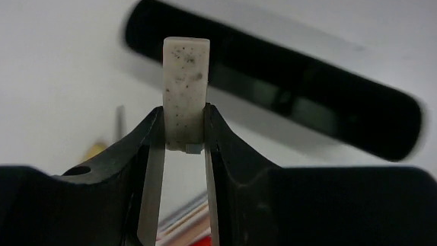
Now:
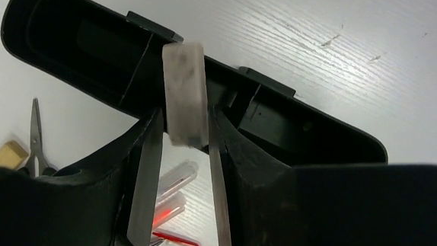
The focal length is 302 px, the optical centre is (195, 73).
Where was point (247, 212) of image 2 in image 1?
on the gripper
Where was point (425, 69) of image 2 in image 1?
out of view
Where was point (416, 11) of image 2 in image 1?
out of view
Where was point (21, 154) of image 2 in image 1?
hidden
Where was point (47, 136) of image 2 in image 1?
hidden
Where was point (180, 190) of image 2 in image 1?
hidden
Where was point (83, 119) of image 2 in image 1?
hidden
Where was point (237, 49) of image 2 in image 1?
hidden
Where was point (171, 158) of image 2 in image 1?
hidden
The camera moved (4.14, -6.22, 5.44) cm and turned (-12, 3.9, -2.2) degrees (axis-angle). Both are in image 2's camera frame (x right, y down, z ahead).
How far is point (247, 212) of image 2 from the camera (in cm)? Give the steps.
Match in image 1: it moves with the camera, so can't triangulate
Depth ≈ 5.0 cm
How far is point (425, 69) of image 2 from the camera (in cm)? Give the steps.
Match in image 1: out of view, so can't triangulate
Depth ≈ 25.8 cm
